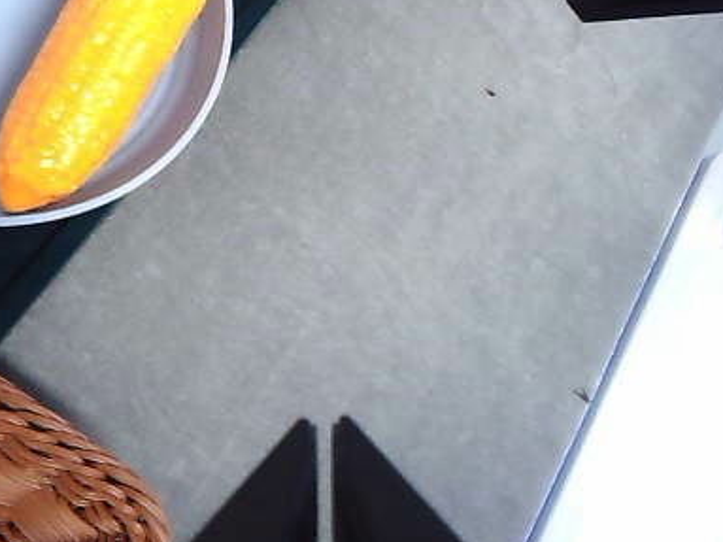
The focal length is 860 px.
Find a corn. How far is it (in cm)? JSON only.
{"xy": [119, 27], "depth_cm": 34.4}
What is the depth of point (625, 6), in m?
0.176
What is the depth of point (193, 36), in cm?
38.2
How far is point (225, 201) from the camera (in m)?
0.392
